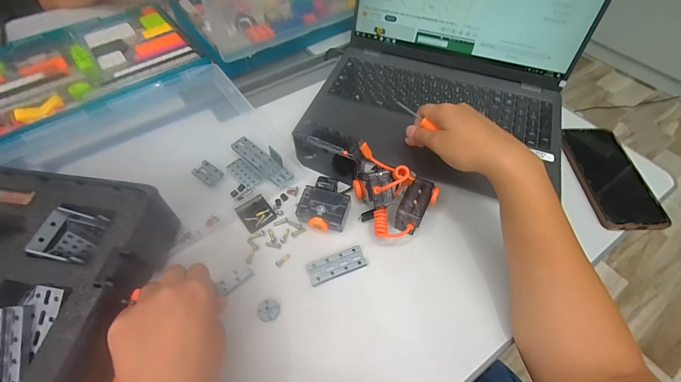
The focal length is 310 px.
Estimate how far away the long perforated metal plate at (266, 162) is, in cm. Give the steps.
Endpoints: (236, 140), (288, 183)
Physical span ≈ 8.9 cm
Apparent span = √((288 − 236)² + (183 − 140)²) = 67 px
Depth = focal length × physical span ÷ apparent span = 310 × 8.9 ÷ 67 = 41.2 cm
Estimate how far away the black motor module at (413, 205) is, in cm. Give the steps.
Endpoints: (428, 180), (399, 230)
Physical span ≈ 6.8 cm
Apparent span = √((428 − 399)² + (230 − 180)²) = 58 px
Depth = focal length × physical span ÷ apparent span = 310 × 6.8 ÷ 58 = 36.3 cm
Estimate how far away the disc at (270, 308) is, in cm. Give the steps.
Endpoints: (268, 298), (268, 322)
Physical span ≈ 2.4 cm
Apparent span = 322 − 298 = 24 px
Depth = focal length × physical span ÷ apparent span = 310 × 2.4 ÷ 24 = 31.0 cm
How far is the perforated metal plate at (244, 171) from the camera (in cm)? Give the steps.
Endpoints: (233, 161), (257, 185)
Physical span ≈ 4.4 cm
Apparent span = √((257 − 233)² + (185 − 161)²) = 34 px
Depth = focal length × physical span ÷ apparent span = 310 × 4.4 ÷ 34 = 40.1 cm
